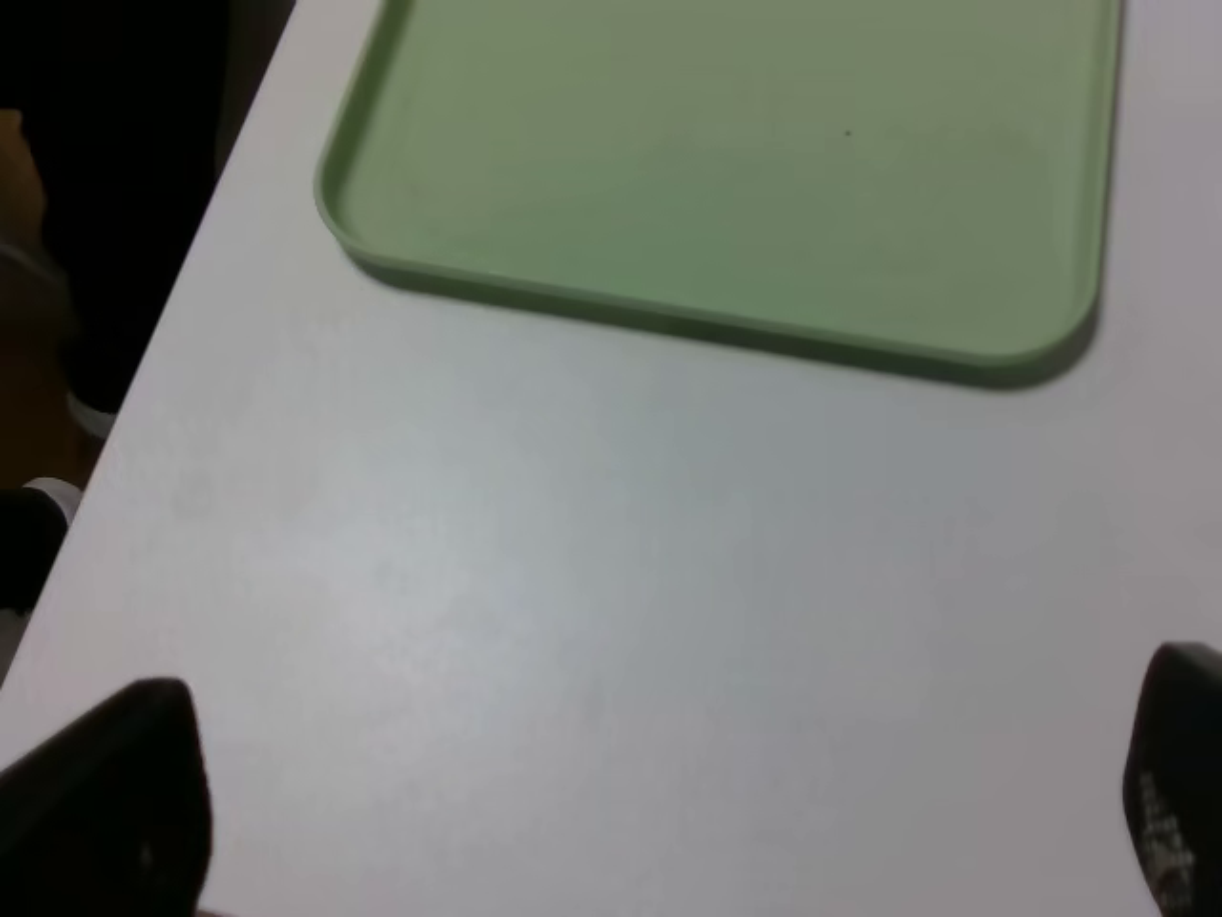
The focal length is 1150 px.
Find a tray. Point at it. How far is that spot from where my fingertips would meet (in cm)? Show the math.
Where the fingertips would meet: pixel (653, 748), depth ≈ 12.4 cm
Tray: pixel (842, 180), depth ≈ 39.8 cm
Ahead = object depth - fingertip depth = 39.8 - 12.4 = 27.4 cm
Right of the fingertips ≈ 7.2 cm
Down from the fingertips ≈ -12.8 cm
Distance = √(ahead² + right² + down²) = √(27.4² + 7.2² + (-12.8)²) = 31.1 cm
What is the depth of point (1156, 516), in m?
0.348
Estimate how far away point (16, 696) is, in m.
0.346
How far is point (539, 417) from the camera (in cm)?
37.2
